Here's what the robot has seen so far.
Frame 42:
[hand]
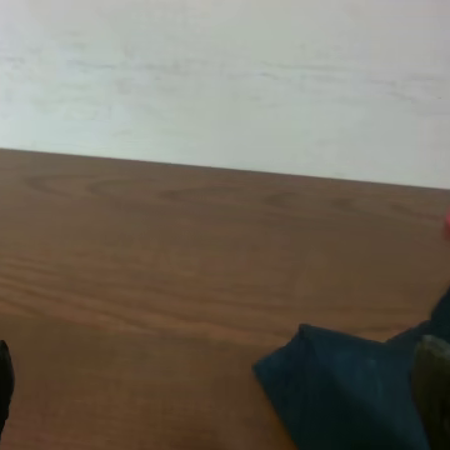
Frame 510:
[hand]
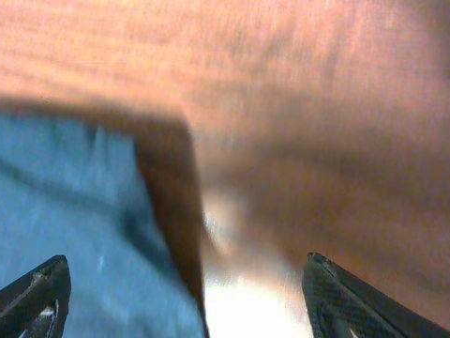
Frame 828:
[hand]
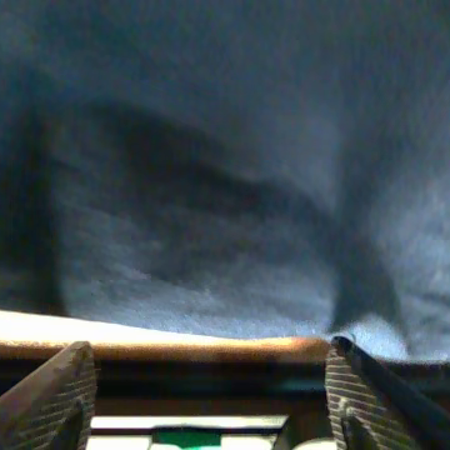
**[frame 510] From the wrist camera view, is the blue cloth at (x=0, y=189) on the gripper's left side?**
Yes.

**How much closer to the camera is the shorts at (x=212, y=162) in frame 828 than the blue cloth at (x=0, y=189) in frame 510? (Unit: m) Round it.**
0.09 m.

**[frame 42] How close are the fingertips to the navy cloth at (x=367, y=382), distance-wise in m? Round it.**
0.21 m.

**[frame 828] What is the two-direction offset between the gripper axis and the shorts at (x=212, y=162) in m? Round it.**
0.00 m to the right / 0.05 m up.

